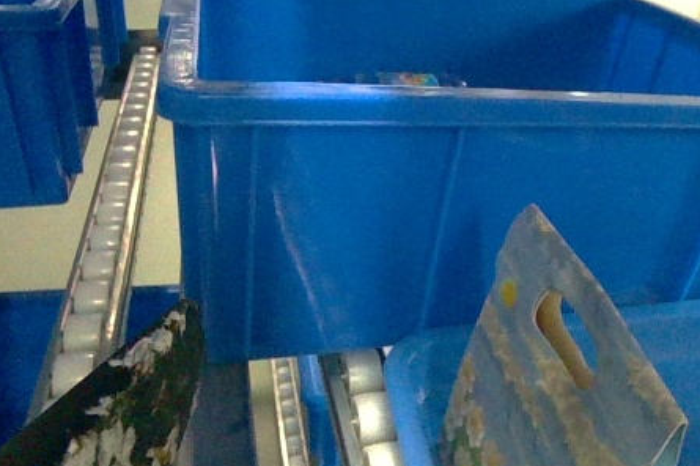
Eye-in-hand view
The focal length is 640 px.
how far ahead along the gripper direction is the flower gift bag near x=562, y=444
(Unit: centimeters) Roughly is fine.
about 7 centimeters
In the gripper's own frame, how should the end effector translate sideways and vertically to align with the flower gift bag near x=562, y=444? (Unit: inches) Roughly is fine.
right by 2 inches, down by 5 inches
